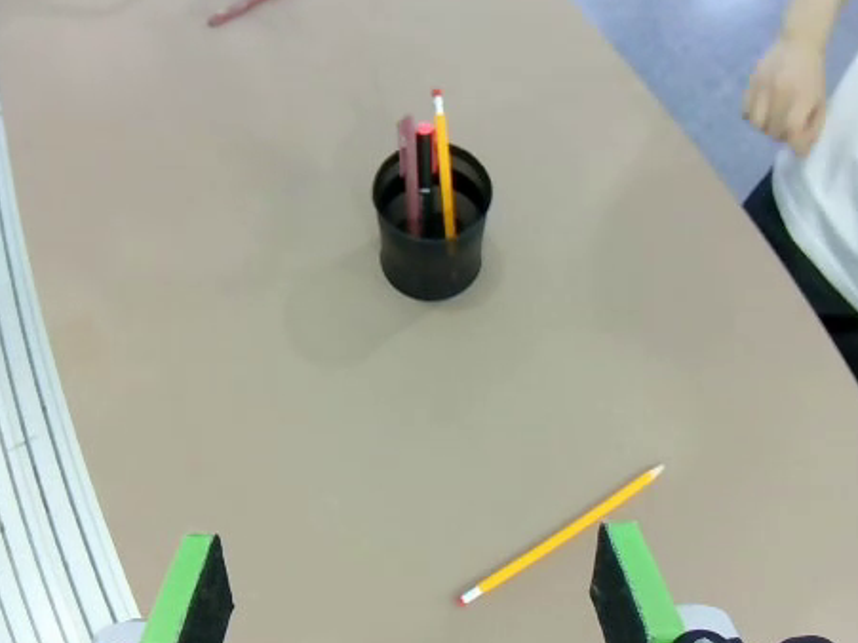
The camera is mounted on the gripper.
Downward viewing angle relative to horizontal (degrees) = 68
